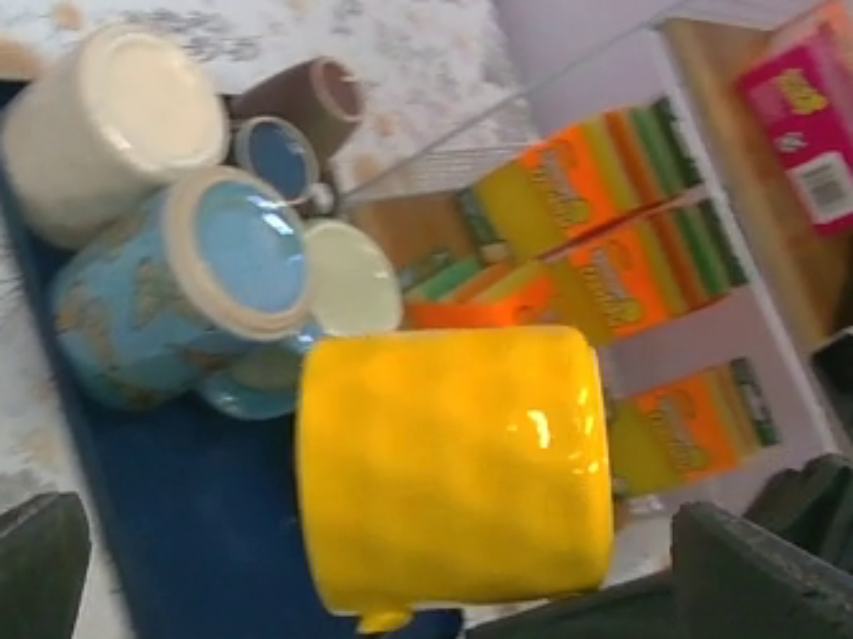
Operator: If you convert top-origin pixel y to y-up coordinates using y' = height - y, which has the larger y', the yellow mug at pixel x=451, y=449 or the speckled mug at pixel x=192, y=283?
Robot: The speckled mug
Operator: If the speckled mug at pixel x=192, y=283 were moved to exactly where the yellow mug at pixel x=451, y=449 is, would it look bigger in the photo?
Robot: Yes
Operator: If the image is turned a quarter turn counterclockwise, does the yellow mug at pixel x=451, y=449 end up higher or lower than the speckled mug at pixel x=192, y=283?
Robot: Higher
Operator: With only the camera's flash as light, would the speckled mug at pixel x=192, y=283 receive less flash light than the yellow mug at pixel x=451, y=449?
Robot: Yes
Operator: Slicing the image top to bottom at a point between the speckled mug at pixel x=192, y=283 and the yellow mug at pixel x=451, y=449, would the speckled mug at pixel x=192, y=283 be in the right or left half?
Robot: Left
